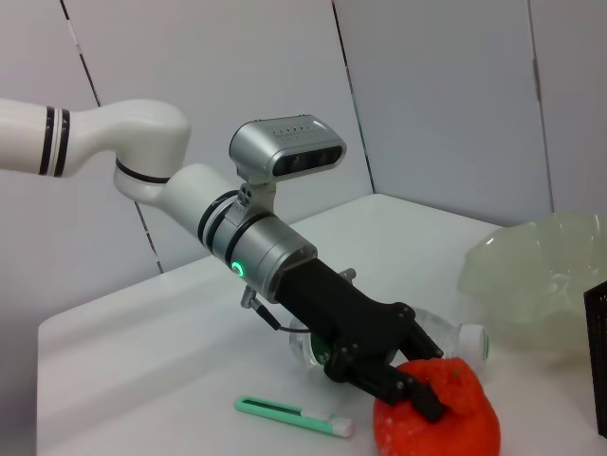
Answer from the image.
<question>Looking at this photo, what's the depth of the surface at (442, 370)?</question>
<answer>38.6 cm, roughly.</answer>
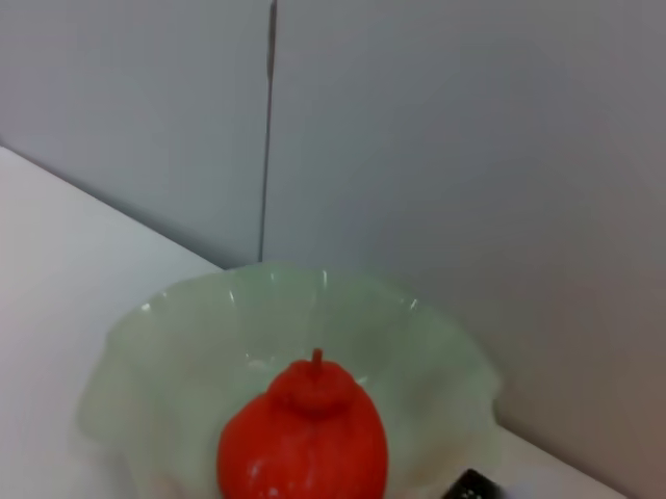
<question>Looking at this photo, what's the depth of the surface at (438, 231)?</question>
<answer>40.1 cm, roughly.</answer>
